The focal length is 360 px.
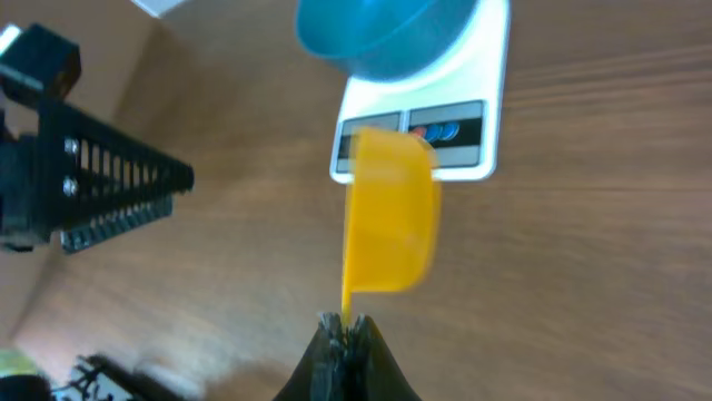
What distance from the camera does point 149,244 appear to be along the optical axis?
1.760 feet

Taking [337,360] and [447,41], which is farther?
[447,41]

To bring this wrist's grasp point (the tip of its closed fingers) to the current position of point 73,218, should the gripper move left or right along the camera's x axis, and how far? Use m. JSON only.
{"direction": "left", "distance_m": 0.137}

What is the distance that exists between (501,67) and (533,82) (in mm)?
29

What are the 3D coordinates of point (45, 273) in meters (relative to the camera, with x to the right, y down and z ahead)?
(-0.629, 0.150, 0.730)

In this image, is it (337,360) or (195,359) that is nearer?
(337,360)

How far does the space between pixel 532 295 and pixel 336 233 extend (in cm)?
17.5

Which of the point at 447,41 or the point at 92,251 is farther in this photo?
the point at 92,251

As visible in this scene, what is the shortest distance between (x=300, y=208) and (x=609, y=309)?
27.5 centimetres

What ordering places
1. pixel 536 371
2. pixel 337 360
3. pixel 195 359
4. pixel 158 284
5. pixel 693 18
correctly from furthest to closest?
pixel 158 284
pixel 195 359
pixel 693 18
pixel 536 371
pixel 337 360

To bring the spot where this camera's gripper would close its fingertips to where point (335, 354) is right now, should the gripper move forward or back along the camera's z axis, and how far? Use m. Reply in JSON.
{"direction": "back", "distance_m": 0.022}

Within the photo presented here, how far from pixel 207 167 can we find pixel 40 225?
366 mm

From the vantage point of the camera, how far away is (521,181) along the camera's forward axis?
0.266 meters

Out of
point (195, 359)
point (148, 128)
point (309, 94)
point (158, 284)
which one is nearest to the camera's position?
point (195, 359)

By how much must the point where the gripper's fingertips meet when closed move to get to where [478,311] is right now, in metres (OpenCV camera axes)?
(0.088, 0.043, 0.155)

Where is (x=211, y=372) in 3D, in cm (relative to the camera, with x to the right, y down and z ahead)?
(-14.6, 17.8, 37.0)

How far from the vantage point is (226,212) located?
1.494 ft

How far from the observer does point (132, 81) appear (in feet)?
2.840

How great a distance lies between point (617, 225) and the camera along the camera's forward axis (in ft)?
0.730

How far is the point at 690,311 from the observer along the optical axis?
191 millimetres

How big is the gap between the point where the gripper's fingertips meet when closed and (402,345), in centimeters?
19.5

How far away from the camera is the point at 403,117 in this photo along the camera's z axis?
0.322 m

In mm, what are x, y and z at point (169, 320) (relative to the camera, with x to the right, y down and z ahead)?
(-226, 148, 442)

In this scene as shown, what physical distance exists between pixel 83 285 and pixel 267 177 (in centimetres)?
43.3

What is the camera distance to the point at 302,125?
0.434 m

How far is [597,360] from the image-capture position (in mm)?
205

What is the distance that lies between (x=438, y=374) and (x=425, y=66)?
0.234 meters
